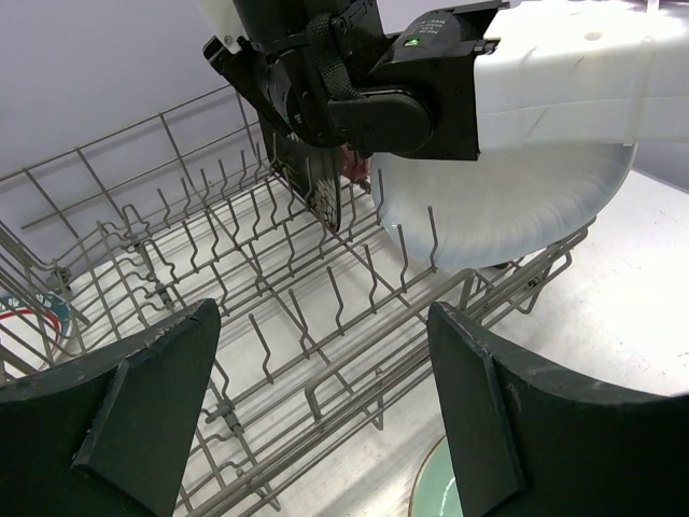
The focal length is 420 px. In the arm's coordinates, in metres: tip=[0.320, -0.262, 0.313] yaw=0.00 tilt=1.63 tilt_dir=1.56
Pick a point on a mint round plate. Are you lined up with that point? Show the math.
Mint round plate: at (434, 494)
Where the gripper would land if lowered straight down: (362, 512)
Offset right in the image ≈ 0.063 m
Offset up in the image ≈ 0.010 m
Image right, in the arm's axes = (cos(yaw), sin(yaw)) = (cos(0.00), sin(0.00)) = (1.000, 0.000)
Image up, in the arm's axes = (-sin(yaw), cos(yaw)) = (0.000, 1.000)
Move = offset right * image right + offset up * image up = 0.063 * (1.000, 0.000) + 0.010 * (0.000, 1.000) = (0.063, 0.010) m
Goal = tip + move = (0.320, -0.262) + (0.063, 0.010) = (0.383, -0.252) m
Distance to move = sqrt(0.063^2 + 0.010^2) = 0.064 m
Lined up (within 0.02 m)? 0.064 >= 0.02, so no
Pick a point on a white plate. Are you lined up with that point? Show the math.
White plate: at (503, 205)
Where the gripper would land if lowered straight down: (362, 512)
Offset right in the image ≈ 0.147 m
Offset up in the image ≈ 0.220 m
Image right, in the arm's axes = (cos(yaw), sin(yaw)) = (cos(0.00), sin(0.00)) = (1.000, 0.000)
Image up, in the arm's axes = (-sin(yaw), cos(yaw)) = (0.000, 1.000)
Move = offset right * image right + offset up * image up = 0.147 * (1.000, 0.000) + 0.220 * (0.000, 1.000) = (0.147, 0.220) m
Goal = tip + move = (0.320, -0.262) + (0.147, 0.220) = (0.467, -0.042) m
Distance to move = sqrt(0.147^2 + 0.220^2) = 0.265 m
Lined up (within 0.02 m)? 0.265 >= 0.02, so no
